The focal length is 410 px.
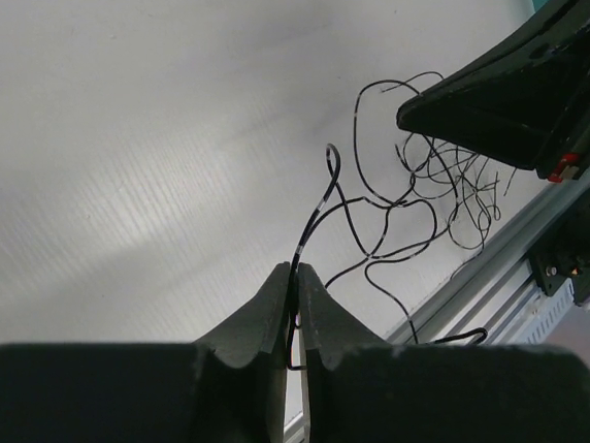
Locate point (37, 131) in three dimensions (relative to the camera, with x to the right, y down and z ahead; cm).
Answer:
(-15.1, -5.2, 23.1)

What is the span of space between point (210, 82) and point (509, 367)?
0.942 ft

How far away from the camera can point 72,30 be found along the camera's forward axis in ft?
0.79

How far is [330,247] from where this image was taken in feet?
1.11

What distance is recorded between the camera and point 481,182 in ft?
1.46

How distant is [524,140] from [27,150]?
283 millimetres

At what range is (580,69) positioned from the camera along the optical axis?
0.19 m

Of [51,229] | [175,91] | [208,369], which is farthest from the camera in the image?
[175,91]

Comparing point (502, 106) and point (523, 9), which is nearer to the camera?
point (502, 106)

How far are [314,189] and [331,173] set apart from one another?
2.2 centimetres

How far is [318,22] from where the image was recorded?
1.090 ft

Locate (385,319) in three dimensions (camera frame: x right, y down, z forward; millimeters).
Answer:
(82, 92, 371)

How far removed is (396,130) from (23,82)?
29.2cm

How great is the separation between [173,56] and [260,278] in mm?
168

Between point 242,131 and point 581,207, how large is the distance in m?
0.50

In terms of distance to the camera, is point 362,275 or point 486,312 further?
point 486,312

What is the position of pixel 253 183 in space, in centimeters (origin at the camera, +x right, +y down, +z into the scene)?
(-3.3, -2.8, 30.1)

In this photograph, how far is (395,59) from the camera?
377mm

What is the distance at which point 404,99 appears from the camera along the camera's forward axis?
0.38 m

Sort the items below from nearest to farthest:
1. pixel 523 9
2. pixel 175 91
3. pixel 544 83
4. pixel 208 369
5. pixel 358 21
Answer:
pixel 208 369 → pixel 544 83 → pixel 175 91 → pixel 358 21 → pixel 523 9

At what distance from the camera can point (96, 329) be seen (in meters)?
0.25

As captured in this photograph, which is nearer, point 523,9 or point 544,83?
point 544,83

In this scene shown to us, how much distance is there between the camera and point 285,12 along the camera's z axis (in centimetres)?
31.6
